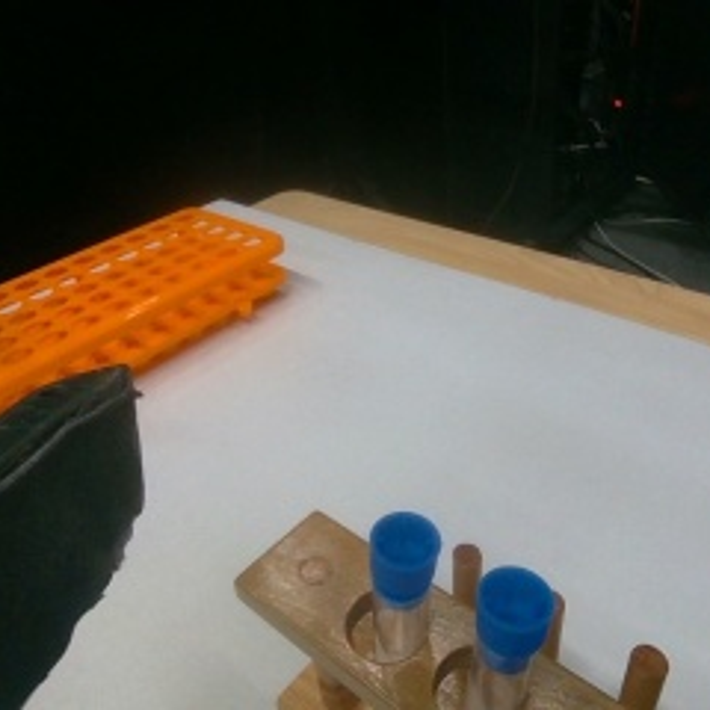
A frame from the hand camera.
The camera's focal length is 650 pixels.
### Estimate how far from the lens the blue-capped tube at (403, 533) is.
0.15 meters

